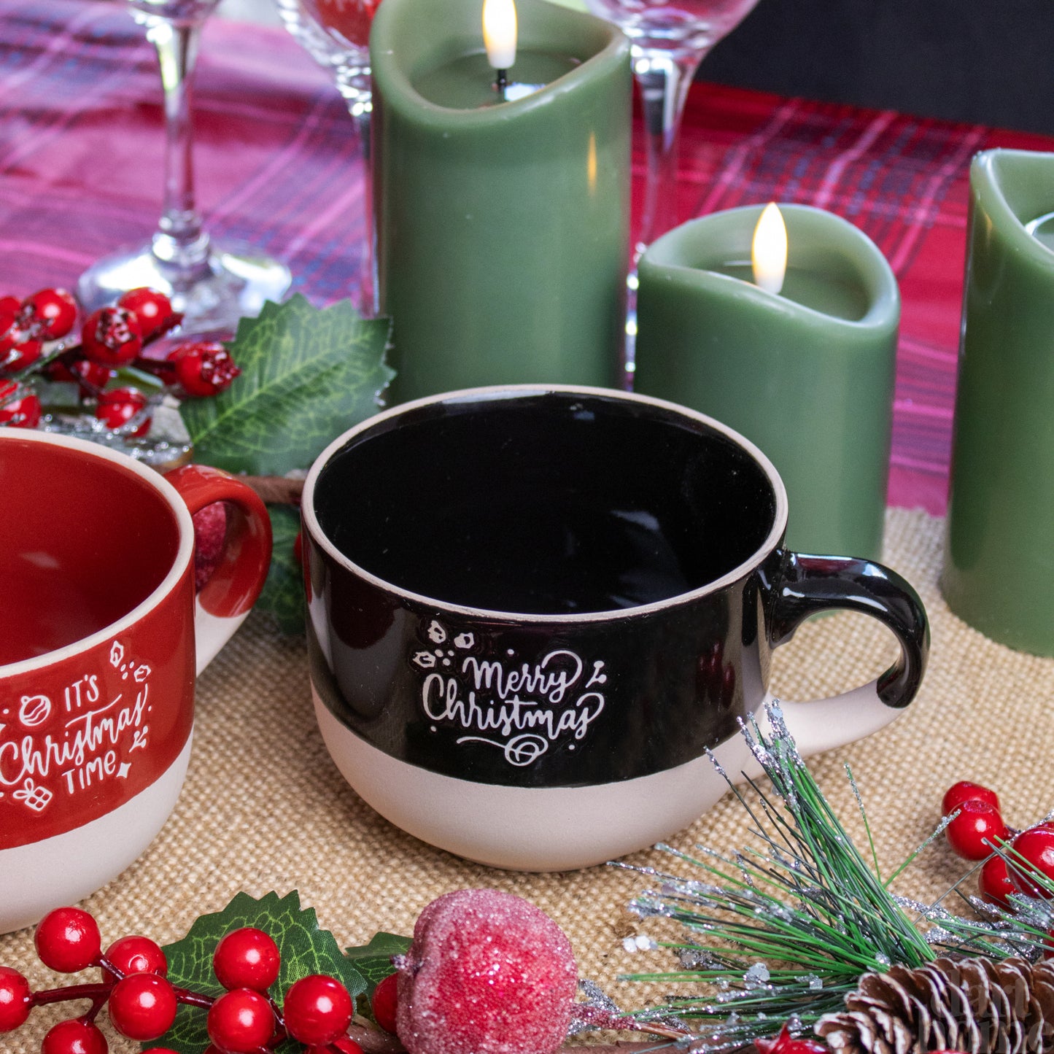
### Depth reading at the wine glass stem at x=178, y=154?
760 mm

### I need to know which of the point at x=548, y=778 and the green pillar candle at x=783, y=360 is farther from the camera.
The green pillar candle at x=783, y=360

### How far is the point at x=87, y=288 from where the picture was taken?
765 mm

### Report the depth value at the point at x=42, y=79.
940 mm

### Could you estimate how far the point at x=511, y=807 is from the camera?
471 mm

